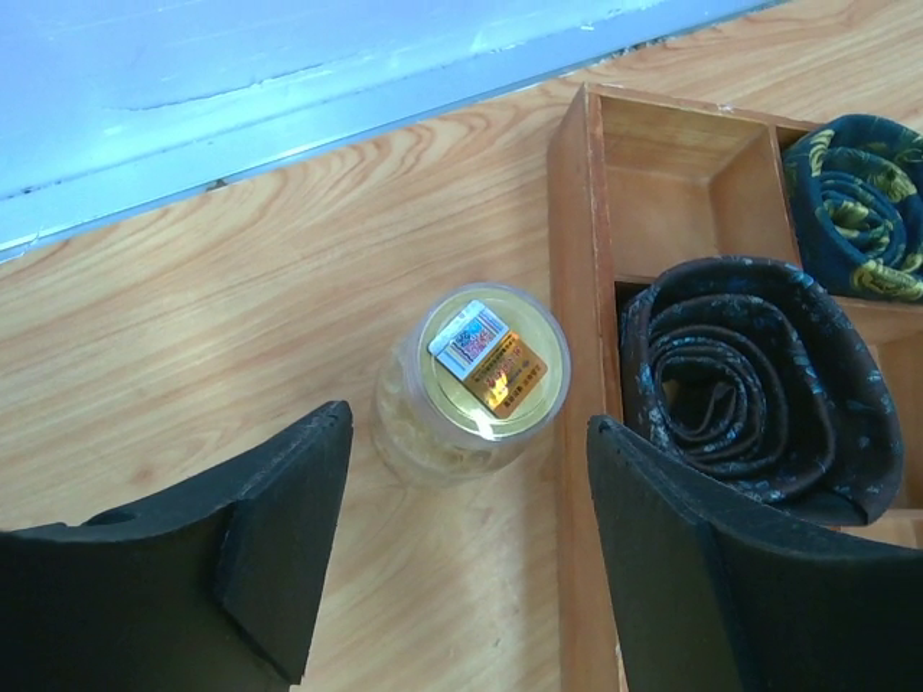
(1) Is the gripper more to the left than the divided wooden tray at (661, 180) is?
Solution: yes
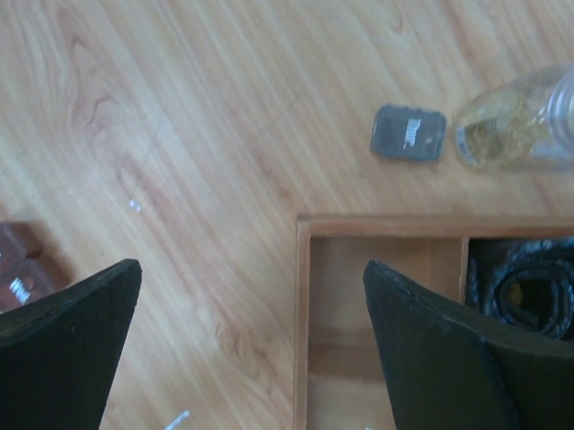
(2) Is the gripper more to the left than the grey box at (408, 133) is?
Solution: yes
